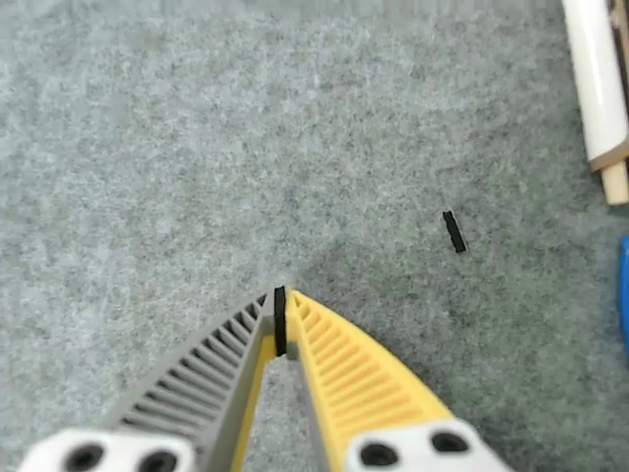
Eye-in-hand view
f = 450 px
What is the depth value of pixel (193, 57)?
14.9 cm
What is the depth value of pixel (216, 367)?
9.8 cm
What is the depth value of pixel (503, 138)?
13.5 cm
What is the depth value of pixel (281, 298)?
12.4 cm
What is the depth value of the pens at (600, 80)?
12.6 cm
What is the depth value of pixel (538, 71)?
13.6 cm
